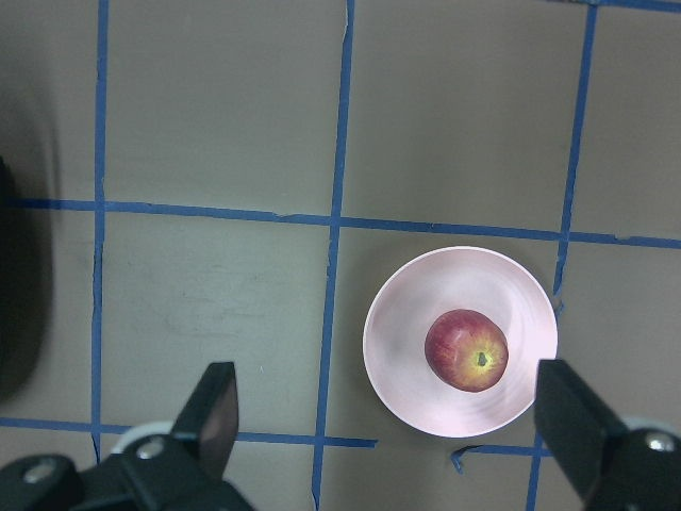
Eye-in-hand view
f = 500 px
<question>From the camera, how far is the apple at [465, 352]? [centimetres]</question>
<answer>About 45.1 cm.</answer>
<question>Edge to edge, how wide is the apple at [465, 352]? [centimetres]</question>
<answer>About 7.8 cm.</answer>
